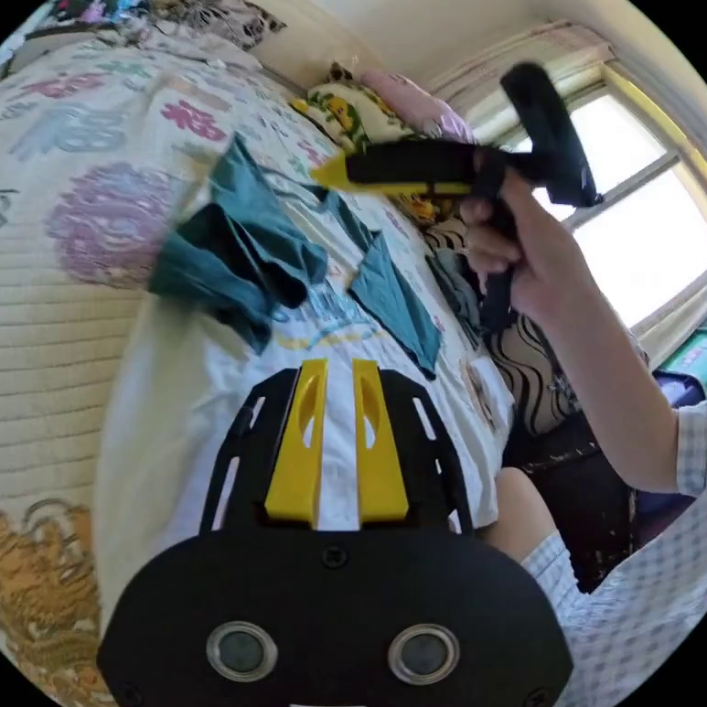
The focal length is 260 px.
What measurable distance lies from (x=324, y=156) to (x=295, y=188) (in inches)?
19.58

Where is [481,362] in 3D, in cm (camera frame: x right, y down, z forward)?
(45.6, 3.2, 85.2)

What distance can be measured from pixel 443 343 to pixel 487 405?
0.261 m

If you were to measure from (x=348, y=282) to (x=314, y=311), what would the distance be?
130 mm

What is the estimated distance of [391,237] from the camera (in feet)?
2.701

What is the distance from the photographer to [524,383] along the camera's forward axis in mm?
1165

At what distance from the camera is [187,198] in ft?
0.838

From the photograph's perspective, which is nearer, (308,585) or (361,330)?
(308,585)

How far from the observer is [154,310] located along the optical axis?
181 mm

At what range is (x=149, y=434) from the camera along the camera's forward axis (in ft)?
0.472

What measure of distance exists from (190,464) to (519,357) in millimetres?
1435

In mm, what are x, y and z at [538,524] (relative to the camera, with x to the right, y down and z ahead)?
(467, 422, 458)

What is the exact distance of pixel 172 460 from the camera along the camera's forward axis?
0.487 ft

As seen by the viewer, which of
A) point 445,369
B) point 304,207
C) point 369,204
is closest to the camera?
point 304,207

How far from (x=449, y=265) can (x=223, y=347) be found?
1087mm

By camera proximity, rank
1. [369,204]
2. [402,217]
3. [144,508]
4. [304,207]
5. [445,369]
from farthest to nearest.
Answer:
[402,217] > [369,204] > [445,369] > [304,207] > [144,508]

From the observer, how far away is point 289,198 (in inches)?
17.13

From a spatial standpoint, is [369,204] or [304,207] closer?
[304,207]

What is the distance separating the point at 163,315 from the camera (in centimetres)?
18.6

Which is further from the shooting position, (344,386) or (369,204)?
(369,204)

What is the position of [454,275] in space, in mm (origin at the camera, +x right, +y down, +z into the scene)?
(442, -339, 1051)

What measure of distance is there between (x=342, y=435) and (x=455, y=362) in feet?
1.682

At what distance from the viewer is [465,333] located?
1.008 meters
